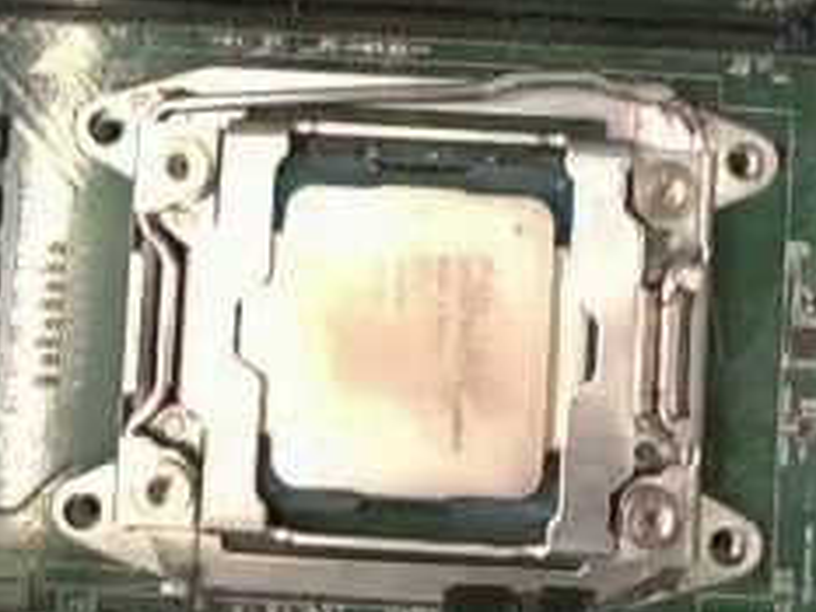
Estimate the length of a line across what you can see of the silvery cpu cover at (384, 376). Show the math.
Physical size ≈ 7.6 cm
Edges: (375, 602), (398, 75)
Size in pixels = sqrt((398 - 375)^2 + (602 - 75)^2) = 528 px
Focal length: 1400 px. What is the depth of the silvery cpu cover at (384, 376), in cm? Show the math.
Depth = focal length * physical size / size in pixels = 1400 * 7.6 / 528 = 20.2 cm
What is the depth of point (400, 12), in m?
0.205
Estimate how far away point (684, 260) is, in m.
0.198
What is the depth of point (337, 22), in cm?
20.4
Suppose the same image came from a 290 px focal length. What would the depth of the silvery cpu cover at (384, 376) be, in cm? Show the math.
Depth = focal length * physical size / size in pixels = 290 * 7.6 / 528 = 4.2 cm
